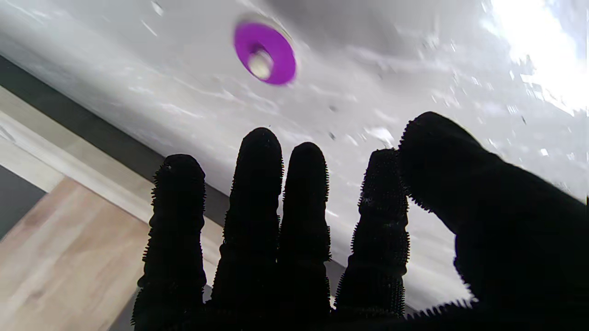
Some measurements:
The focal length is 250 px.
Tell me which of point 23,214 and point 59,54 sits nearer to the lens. Point 59,54.
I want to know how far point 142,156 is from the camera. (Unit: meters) Around 0.463 m.
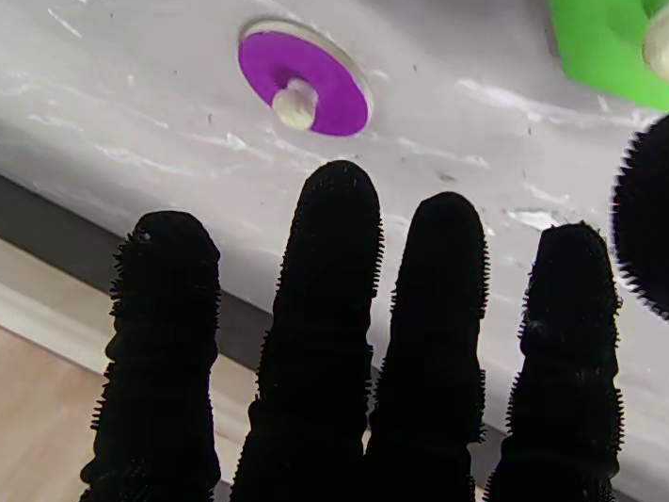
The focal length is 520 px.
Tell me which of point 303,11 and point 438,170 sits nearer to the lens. Point 303,11.
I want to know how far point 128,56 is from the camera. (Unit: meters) Around 0.193 m.
